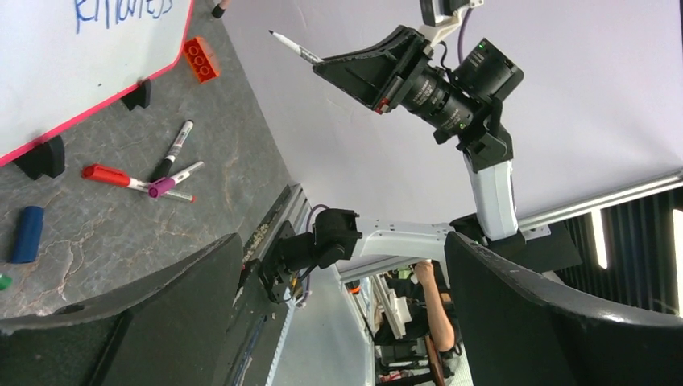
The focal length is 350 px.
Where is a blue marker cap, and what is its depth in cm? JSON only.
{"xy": [29, 229], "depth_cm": 23.6}
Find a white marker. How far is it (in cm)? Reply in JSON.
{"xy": [309, 56], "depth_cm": 39.8}
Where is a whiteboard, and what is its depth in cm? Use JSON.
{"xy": [84, 47], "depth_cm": 26.1}
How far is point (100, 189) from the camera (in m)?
0.313
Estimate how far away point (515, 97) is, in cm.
76.3
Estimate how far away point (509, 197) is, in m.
0.556
